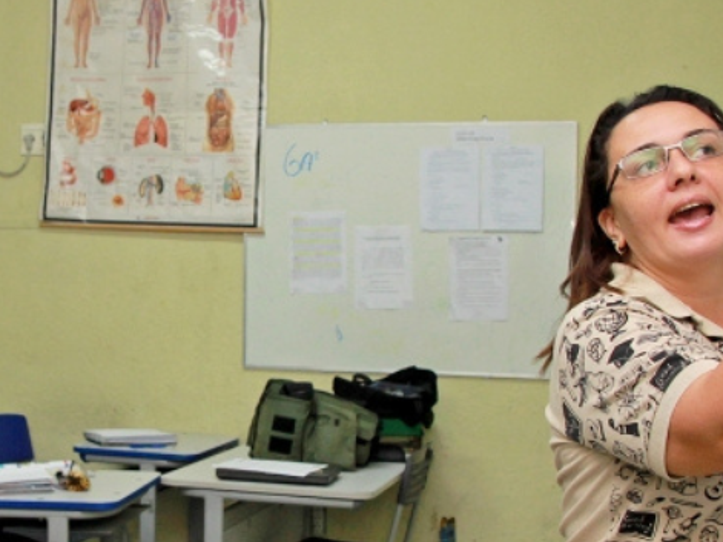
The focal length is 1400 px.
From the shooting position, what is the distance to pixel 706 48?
496 cm

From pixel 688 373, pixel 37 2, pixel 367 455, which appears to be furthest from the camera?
pixel 37 2

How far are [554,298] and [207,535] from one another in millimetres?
1599

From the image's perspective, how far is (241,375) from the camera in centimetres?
528

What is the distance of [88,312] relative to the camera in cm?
539

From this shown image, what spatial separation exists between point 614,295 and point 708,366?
0.16m

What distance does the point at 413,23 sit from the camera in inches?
204

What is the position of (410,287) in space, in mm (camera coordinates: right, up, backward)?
(172, -64, -5118)

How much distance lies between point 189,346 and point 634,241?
4.09 meters

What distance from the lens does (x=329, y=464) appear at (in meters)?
4.45

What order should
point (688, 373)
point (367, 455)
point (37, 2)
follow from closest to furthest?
point (688, 373) → point (367, 455) → point (37, 2)

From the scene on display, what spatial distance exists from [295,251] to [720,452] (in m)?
4.16

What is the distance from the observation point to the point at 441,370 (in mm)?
5106

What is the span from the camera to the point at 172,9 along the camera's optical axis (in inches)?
209

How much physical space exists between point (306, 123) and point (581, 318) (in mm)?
4024

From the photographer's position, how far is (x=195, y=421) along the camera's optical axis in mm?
5330

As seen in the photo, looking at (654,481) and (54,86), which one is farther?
(54,86)

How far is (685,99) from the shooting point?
4.46ft

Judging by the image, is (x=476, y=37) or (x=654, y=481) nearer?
(x=654, y=481)

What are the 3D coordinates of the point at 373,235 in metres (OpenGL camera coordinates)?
(0.04, 0.13, -5.14)

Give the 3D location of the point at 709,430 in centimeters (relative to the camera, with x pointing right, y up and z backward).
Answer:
(26, -12, -108)

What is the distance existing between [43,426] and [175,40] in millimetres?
1582
